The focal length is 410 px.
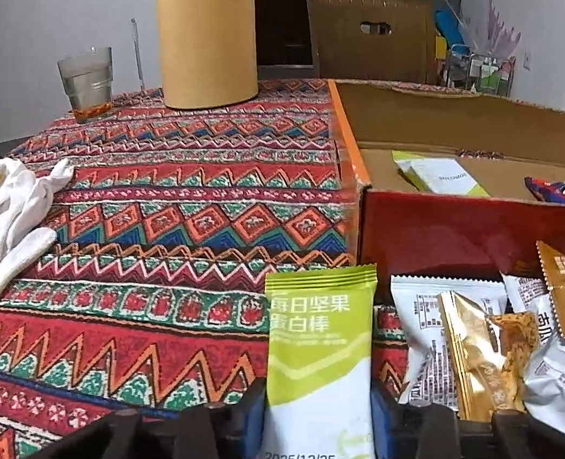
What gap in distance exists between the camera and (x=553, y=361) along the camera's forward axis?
122mm

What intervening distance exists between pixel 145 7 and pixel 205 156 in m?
2.52

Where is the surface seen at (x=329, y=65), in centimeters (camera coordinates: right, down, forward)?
(12.3, -46.7, 107.9)

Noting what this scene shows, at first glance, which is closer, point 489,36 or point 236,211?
point 236,211

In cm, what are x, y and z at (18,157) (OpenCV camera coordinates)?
(-36.4, -11.1, 47.0)

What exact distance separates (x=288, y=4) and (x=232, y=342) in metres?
4.77

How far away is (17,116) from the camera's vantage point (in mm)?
2715

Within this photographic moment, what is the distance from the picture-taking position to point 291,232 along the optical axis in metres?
0.27

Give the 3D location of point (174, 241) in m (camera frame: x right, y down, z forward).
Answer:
(-0.074, 0.007, 0.271)

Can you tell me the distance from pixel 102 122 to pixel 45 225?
0.28 m

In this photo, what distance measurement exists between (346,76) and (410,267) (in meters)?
1.01

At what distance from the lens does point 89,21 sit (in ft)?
7.64

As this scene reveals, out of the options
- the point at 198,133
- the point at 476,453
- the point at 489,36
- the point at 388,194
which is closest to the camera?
the point at 476,453

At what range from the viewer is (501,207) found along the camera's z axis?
17.2 centimetres

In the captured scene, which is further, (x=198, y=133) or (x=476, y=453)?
(x=198, y=133)

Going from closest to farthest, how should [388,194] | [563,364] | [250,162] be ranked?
[563,364]
[388,194]
[250,162]

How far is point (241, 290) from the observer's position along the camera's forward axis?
0.741 ft

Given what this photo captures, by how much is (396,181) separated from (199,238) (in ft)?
0.55

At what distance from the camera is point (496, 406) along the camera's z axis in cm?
11.9

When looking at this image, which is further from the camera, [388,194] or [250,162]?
[250,162]

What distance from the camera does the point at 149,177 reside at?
359mm

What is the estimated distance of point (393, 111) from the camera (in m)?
0.37

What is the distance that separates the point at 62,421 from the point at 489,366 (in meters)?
0.19
